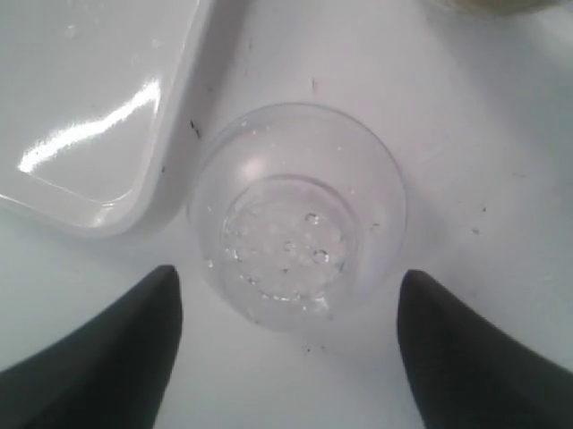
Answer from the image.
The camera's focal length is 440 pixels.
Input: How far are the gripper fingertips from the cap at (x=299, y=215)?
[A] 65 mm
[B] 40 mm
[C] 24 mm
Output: A
